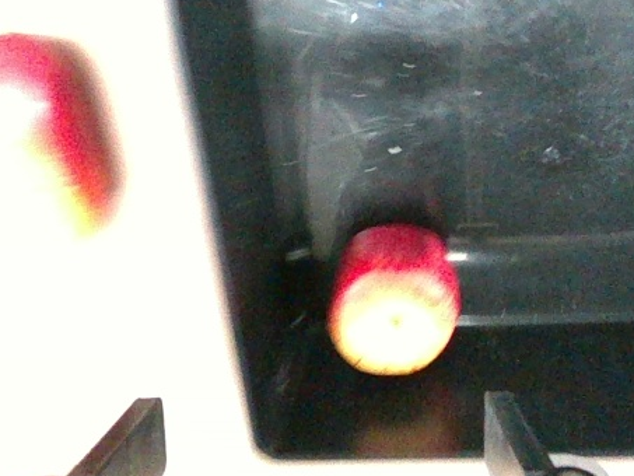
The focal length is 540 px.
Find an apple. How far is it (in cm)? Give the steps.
Position in the image: (393, 311)
Edge pixels: (393, 224), (393, 374)
Size in pixels = 374 - 224 = 150 px
Actual size ≈ 7.9 cm
Distance from the camera = focal length · actual size / size in pixels = 540 · 7.9 / 150 = 28.4 cm
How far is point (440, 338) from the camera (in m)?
0.276
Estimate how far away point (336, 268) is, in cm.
33.8
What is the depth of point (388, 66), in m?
0.287
